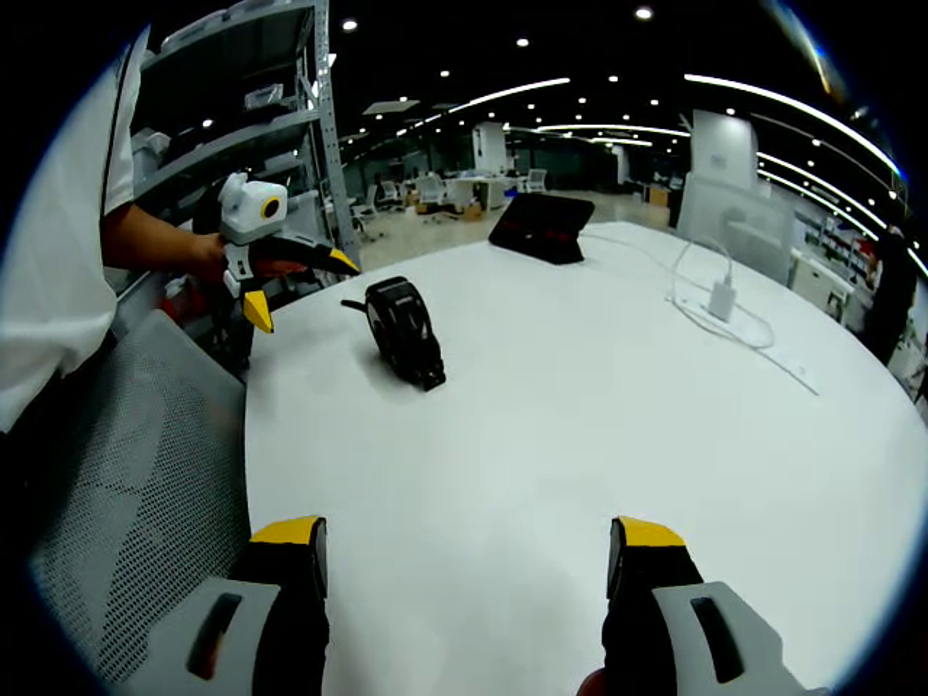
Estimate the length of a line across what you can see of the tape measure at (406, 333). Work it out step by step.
True size ≈ 11.1 cm
Edges: (372, 286), (442, 383)
Size in pixels = √((442 - 372)² + (383 - 286)²) = 120 px
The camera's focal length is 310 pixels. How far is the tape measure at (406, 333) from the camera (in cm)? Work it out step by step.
Distance = focal length × true size / size in pixels = 310 × 11.1 / 120 = 28.7 cm
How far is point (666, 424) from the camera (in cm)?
21.6
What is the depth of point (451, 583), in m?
0.14
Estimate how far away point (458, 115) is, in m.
4.35
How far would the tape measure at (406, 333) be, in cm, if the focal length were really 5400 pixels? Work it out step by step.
Distance = focal length × true size / size in pixels = 5400 × 11.1 / 120 = 499.5 cm
